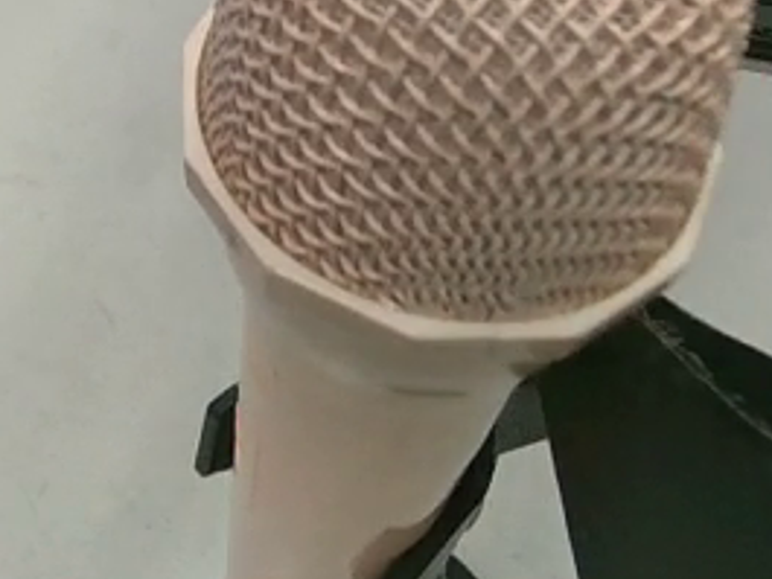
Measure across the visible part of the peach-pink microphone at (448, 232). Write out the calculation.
Physical size ≈ 4.2 cm
Endpoints: (188, 169), (663, 285)
Apparent size = √((663 − 188)² + (285 − 169)²) = 489 px
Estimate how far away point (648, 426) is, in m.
0.100
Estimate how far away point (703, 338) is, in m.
0.105
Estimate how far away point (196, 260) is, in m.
0.522
